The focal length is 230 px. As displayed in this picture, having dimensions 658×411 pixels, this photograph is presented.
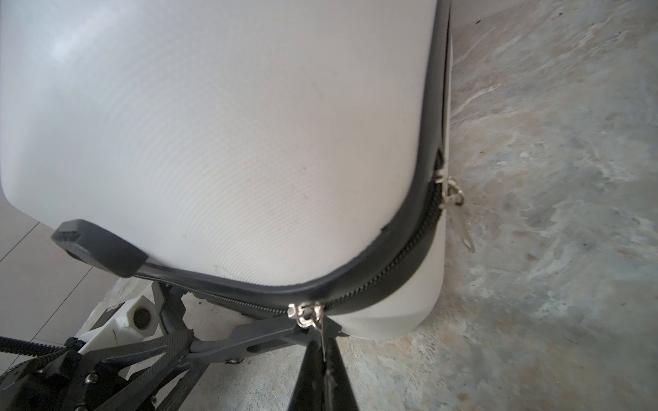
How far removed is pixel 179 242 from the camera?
2.73 inches

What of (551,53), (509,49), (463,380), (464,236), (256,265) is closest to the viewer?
(256,265)

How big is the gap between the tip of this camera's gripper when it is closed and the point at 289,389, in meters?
0.123

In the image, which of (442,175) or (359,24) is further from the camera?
(442,175)

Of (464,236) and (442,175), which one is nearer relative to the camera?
(442,175)

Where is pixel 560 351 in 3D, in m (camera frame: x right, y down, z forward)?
(0.131, 0.065, 0.123)

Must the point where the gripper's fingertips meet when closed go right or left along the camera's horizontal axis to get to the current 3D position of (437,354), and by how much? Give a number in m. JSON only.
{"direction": "right", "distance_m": 0.079}

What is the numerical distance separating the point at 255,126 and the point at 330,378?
6.9 centimetres

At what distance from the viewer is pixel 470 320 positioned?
15.0 centimetres

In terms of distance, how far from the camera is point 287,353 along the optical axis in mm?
206

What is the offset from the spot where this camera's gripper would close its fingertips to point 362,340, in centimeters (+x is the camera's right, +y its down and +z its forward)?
(3.6, 3.5, 8.4)

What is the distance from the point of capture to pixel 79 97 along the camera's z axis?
46 millimetres

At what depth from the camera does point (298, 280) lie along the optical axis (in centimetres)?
7.7

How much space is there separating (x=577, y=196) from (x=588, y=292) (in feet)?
0.213

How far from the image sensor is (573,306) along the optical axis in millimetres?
130

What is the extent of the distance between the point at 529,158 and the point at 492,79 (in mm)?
124

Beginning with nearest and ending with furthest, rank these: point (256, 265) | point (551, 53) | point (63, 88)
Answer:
point (63, 88)
point (256, 265)
point (551, 53)

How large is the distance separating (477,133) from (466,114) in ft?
0.112

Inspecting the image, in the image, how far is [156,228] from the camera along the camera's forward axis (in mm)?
67

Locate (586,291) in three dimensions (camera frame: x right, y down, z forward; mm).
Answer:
(153, 37, 130)

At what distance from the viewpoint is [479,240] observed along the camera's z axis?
0.571ft

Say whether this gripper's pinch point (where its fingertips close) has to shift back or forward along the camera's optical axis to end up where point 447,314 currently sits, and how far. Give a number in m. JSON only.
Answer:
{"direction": "forward", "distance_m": 0.064}

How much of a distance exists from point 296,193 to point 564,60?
1.064 ft

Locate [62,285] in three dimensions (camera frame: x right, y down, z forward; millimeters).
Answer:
(-582, 135, 524)

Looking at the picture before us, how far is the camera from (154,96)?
0.045 metres

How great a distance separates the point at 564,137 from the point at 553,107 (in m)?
0.037
